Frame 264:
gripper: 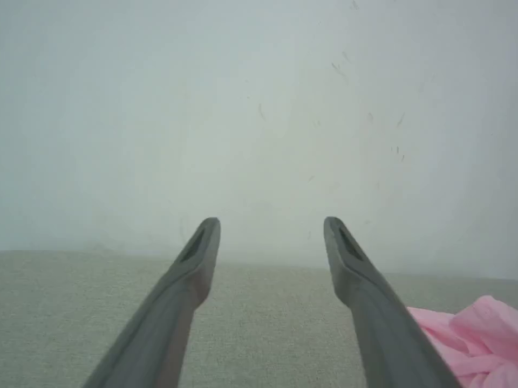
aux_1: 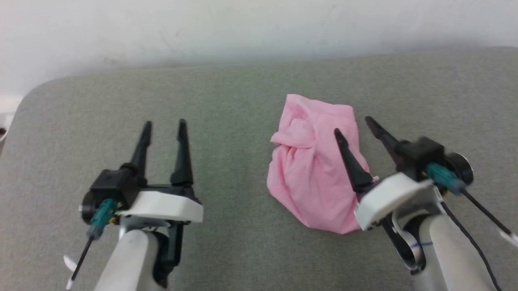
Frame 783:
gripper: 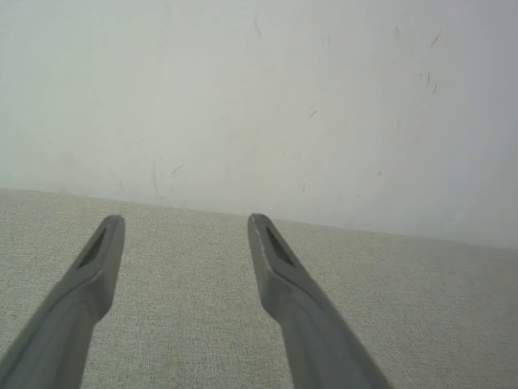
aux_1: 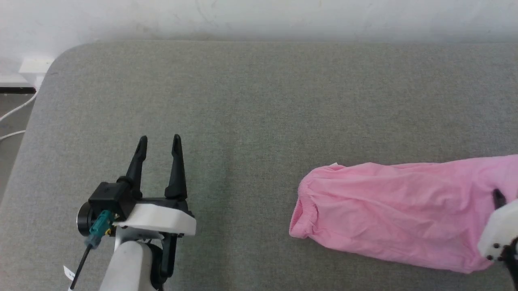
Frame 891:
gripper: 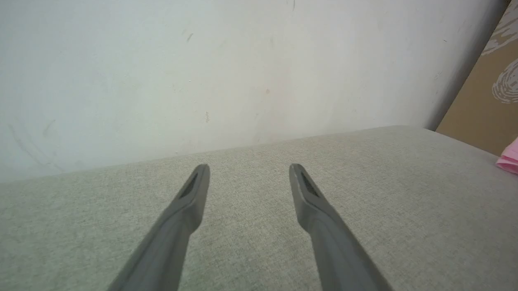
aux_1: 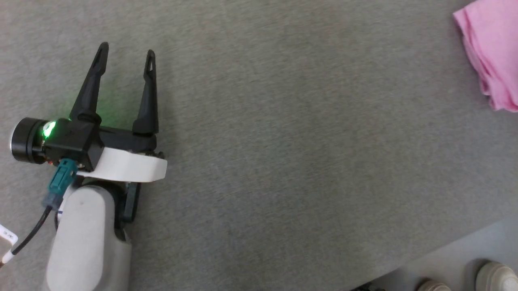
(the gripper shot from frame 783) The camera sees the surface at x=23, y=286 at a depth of 222 mm.
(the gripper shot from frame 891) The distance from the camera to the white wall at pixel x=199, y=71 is 325 mm.
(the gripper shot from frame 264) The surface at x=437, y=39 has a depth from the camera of 426 mm.
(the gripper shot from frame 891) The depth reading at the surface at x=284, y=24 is 354 mm.
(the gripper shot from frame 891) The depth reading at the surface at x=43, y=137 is 265 mm.
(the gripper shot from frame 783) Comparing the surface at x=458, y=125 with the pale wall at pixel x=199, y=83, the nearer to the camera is the pale wall at pixel x=199, y=83.
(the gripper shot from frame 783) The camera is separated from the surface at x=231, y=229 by 377 mm.
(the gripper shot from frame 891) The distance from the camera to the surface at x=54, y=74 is 240 mm.
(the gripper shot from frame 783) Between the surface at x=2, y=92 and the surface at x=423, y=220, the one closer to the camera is the surface at x=2, y=92.
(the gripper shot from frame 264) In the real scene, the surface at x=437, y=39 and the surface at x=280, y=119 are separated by 309 mm, point to point.
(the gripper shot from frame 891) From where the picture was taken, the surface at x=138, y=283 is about 49 mm away.
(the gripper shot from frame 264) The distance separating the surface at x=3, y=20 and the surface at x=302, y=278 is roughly 575 mm.
